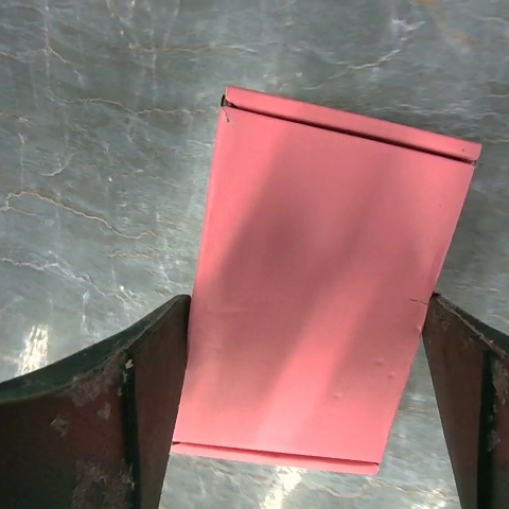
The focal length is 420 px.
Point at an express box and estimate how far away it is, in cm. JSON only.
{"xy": [326, 308], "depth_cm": 13.5}
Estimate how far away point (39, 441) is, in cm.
6.3
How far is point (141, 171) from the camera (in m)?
0.17
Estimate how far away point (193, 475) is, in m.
0.22
